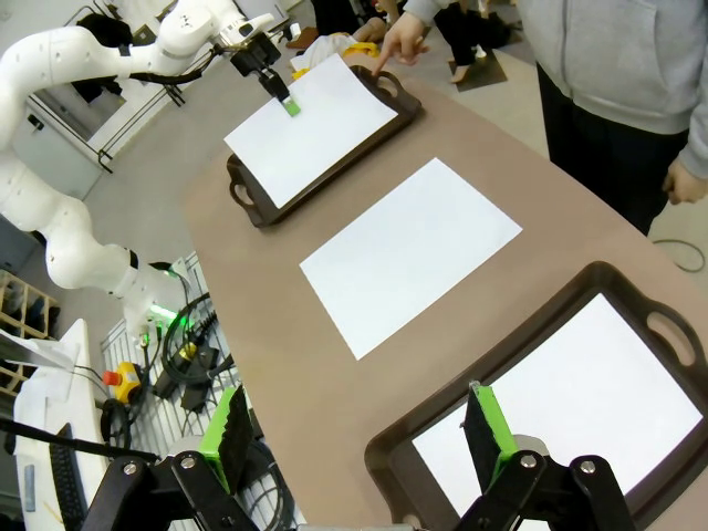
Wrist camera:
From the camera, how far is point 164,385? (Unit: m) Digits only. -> 0.830
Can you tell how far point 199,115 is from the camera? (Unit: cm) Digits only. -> 314.8
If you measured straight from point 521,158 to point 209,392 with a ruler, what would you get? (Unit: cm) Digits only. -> 75.5
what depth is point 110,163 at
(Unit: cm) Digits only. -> 374.3
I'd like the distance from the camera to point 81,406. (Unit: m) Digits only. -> 0.903
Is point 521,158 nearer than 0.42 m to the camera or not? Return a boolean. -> False
